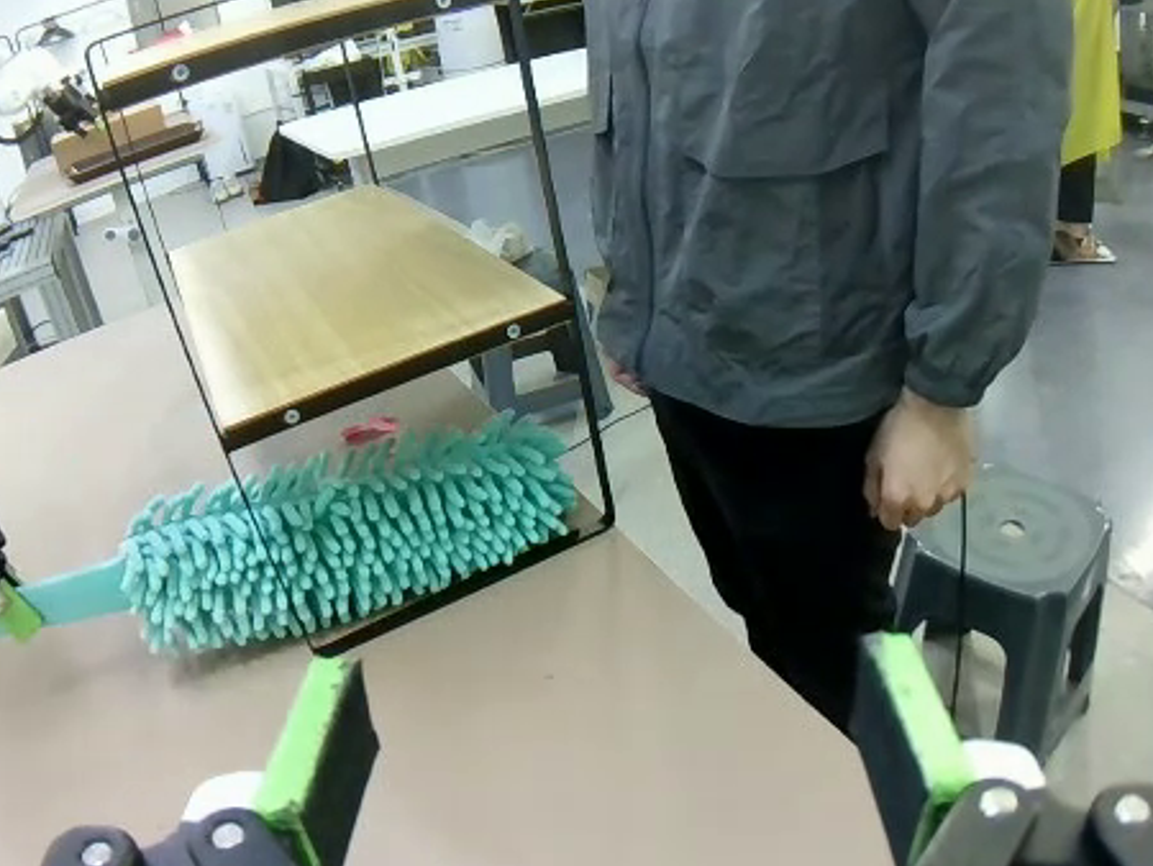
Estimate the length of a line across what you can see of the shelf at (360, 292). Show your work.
Actual span ≈ 20.3 cm
Opposite edges: (193, 355), (483, 246)
Span in the image = √((483 − 193)² + (355 − 246)²) = 310 px
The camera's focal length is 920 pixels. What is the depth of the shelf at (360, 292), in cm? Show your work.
Distance = focal length × actual span ÷ span in the image = 920 × 20.3 ÷ 310 = 60.2 cm
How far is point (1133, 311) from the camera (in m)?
2.25
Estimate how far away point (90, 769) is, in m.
0.46
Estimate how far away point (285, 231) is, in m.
0.74
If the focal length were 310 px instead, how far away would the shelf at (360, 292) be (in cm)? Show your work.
Distance = focal length × actual span ÷ span in the image = 310 × 20.3 ÷ 310 = 20.3 cm
